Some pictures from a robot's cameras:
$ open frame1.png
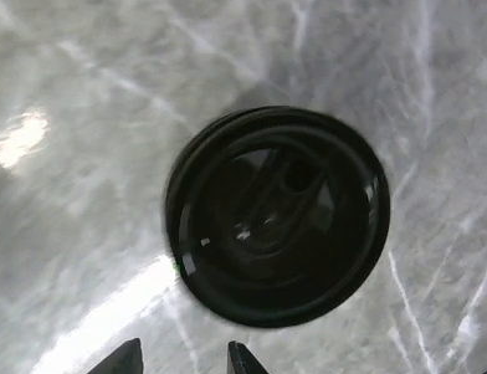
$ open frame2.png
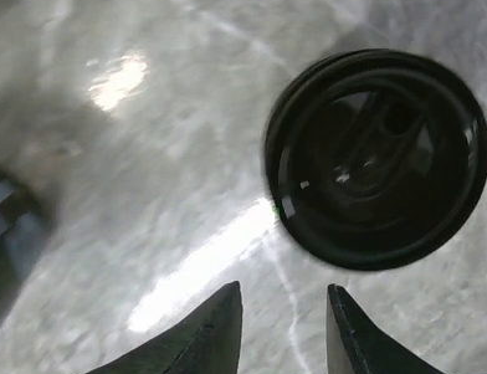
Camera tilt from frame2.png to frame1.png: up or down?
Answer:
up
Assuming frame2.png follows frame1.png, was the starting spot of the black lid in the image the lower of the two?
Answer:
yes
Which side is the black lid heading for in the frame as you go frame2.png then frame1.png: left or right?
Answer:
left
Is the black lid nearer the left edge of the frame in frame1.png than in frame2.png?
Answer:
yes
